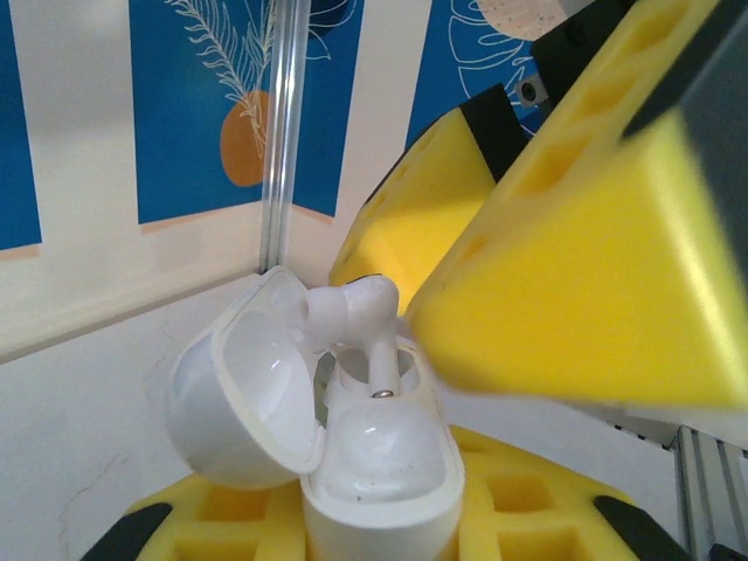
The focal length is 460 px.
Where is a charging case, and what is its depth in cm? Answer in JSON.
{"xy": [269, 409], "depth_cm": 5.7}
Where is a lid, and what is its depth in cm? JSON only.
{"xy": [246, 429], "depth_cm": 4.7}
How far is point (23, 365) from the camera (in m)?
0.53
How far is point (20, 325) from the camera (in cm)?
54.6
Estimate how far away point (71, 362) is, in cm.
54.3
